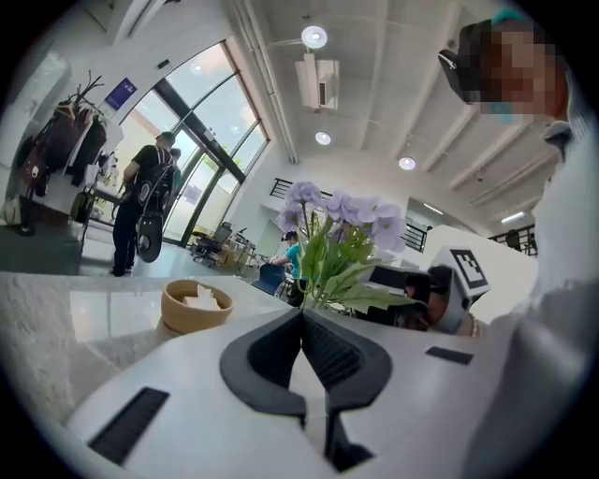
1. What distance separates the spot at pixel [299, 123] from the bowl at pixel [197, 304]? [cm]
~648.3 centimetres.
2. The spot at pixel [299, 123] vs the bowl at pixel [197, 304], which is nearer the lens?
The bowl at pixel [197, 304].
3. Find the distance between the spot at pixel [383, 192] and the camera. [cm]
~492.9 centimetres.
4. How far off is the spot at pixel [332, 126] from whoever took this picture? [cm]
~447.3 centimetres.
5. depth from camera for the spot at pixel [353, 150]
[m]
~5.279 metres.
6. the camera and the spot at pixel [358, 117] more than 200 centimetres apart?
Yes.
